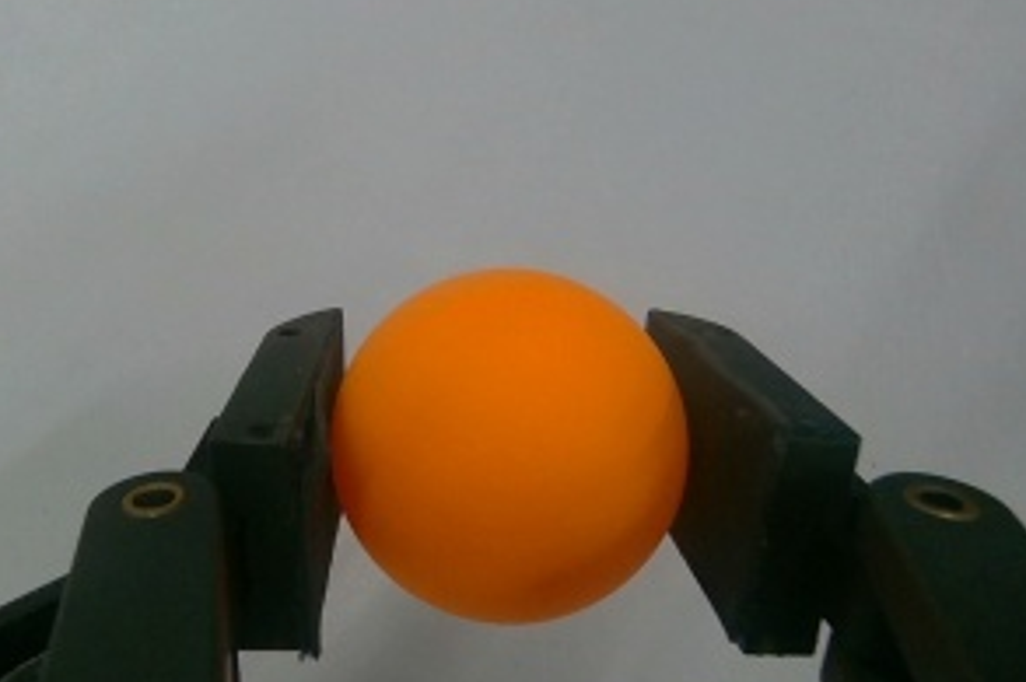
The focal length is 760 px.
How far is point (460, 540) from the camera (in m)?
0.078
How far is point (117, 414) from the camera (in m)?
0.157
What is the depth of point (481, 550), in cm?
7.8
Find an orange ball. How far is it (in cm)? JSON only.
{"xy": [513, 442], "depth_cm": 7.6}
